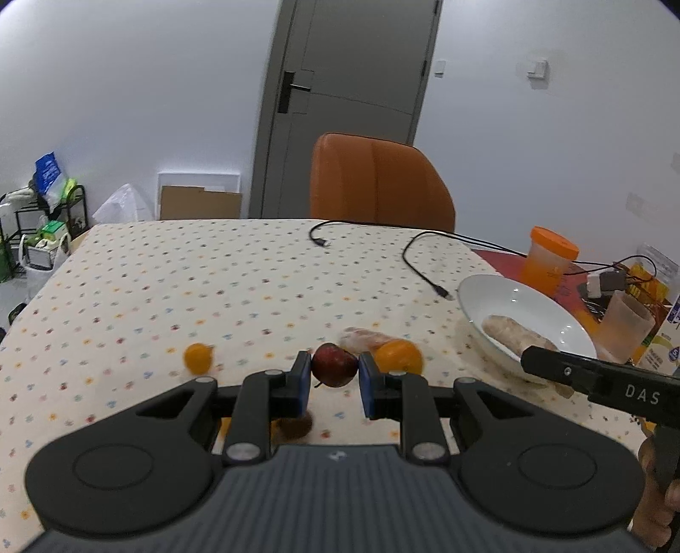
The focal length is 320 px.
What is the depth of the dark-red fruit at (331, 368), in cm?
15.2
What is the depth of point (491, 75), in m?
1.044
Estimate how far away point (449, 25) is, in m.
1.236
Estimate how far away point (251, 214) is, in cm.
168.4
